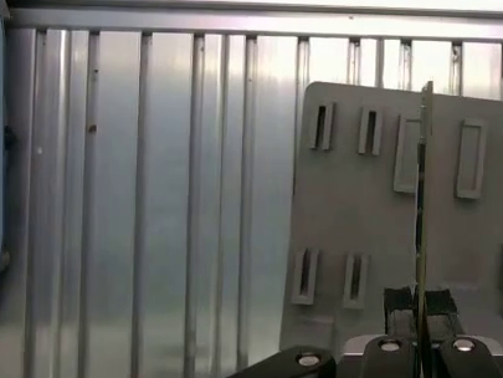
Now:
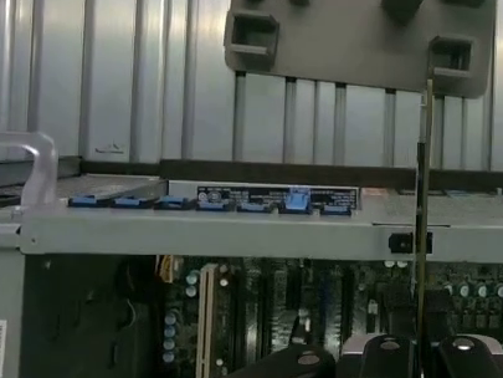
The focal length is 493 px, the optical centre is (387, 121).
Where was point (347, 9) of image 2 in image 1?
hidden
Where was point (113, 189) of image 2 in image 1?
out of view
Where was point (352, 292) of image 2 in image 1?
out of view
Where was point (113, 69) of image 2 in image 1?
[164, 376]
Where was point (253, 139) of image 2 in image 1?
out of view
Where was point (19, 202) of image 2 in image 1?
out of view
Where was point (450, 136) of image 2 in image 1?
out of view
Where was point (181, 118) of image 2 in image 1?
out of view
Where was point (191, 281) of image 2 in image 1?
out of view
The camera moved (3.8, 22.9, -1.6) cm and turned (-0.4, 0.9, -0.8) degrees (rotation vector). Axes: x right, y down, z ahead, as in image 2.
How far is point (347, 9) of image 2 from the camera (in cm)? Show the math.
Match in image 1: hidden, so can't triangulate
Depth by eye: about 38.8 cm
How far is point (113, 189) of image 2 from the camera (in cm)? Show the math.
Match in image 1: out of view, so can't triangulate
Depth by eye: about 29.9 cm
